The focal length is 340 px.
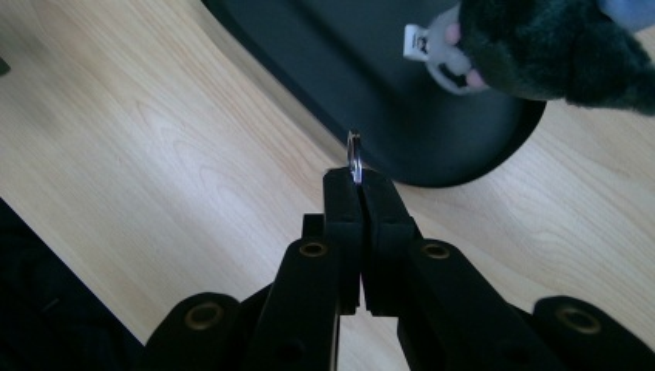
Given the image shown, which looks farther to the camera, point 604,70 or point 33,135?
point 33,135

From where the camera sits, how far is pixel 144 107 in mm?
272

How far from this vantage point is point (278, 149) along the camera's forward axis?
0.870 feet

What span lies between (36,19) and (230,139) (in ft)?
0.638

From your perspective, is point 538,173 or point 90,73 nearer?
point 538,173

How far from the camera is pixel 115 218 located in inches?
10.78

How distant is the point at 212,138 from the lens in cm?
26.9

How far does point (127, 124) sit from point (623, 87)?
0.311 m

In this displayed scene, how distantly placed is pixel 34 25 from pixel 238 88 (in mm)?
182

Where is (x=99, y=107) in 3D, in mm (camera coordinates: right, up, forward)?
(-187, 64, 275)

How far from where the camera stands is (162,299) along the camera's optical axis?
0.889 feet

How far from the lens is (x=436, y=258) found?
0.233 feet

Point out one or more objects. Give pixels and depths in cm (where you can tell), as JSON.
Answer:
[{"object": "dark plush charm", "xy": [556, 47], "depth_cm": 13.1}, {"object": "thin metal key ring", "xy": [354, 155]}, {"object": "small white tag", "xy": [417, 42]}]

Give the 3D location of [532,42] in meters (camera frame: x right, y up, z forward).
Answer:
(0.083, 0.058, 0.134)

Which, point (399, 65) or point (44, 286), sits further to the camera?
point (44, 286)

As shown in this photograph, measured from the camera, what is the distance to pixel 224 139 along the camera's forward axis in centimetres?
26.8

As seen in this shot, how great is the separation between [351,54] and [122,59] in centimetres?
18.7

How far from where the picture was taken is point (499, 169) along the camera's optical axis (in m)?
0.256
